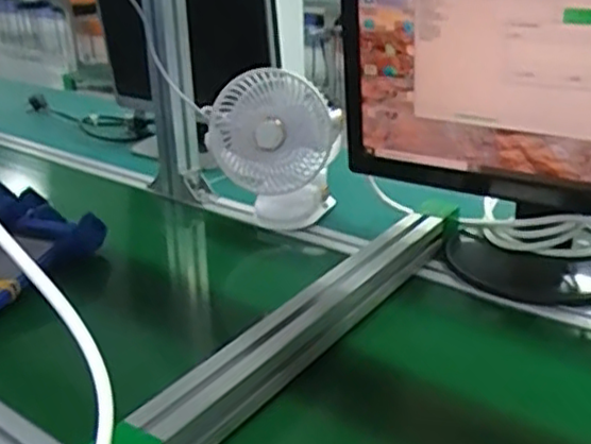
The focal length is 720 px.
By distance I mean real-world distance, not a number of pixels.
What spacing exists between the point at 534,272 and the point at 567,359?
106mm

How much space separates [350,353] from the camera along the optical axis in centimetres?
68.1

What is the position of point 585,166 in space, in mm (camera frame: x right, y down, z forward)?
(285, -55, 704)

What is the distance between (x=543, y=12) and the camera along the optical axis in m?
0.656

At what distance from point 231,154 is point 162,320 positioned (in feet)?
1.009

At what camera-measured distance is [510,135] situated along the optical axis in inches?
28.69

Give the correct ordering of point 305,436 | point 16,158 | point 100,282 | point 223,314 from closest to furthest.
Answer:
point 305,436 < point 100,282 < point 223,314 < point 16,158

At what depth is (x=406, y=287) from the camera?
76.2 cm

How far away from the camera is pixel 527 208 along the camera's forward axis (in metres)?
0.786

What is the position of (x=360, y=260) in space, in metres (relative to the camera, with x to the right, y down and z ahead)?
(0.065, 0.039, 0.714)

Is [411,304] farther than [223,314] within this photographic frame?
No

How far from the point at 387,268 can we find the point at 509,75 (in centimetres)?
22.1

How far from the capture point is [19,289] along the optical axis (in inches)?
28.15

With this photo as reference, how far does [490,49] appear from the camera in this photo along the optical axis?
0.692m

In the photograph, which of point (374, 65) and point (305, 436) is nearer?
point (305, 436)

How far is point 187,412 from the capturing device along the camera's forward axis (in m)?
0.507

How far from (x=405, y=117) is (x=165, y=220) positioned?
39.3 centimetres

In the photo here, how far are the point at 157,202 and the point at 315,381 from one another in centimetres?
46.8

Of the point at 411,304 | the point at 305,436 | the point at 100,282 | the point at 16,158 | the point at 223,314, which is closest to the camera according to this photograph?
the point at 305,436

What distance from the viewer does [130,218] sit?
1.083 meters

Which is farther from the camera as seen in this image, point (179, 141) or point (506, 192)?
point (179, 141)

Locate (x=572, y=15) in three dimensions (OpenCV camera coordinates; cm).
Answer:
(25.0, -18.7, 65.0)

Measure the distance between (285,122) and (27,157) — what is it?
1.806 ft
